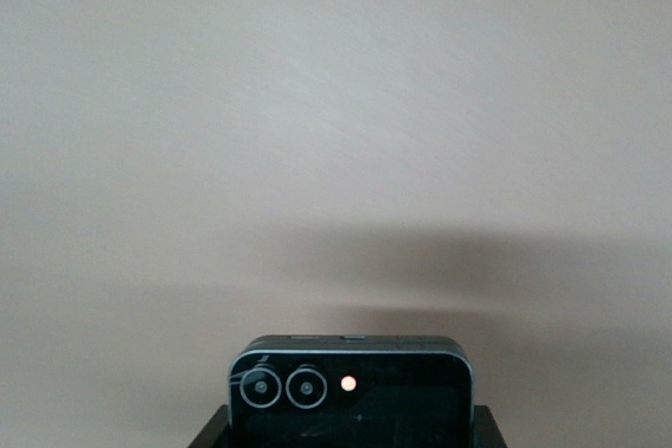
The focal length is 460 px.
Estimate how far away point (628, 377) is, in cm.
25.0
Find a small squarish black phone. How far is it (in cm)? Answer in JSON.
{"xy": [351, 424], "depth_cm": 12.9}
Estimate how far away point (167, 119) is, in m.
0.24
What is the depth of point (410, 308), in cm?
25.2
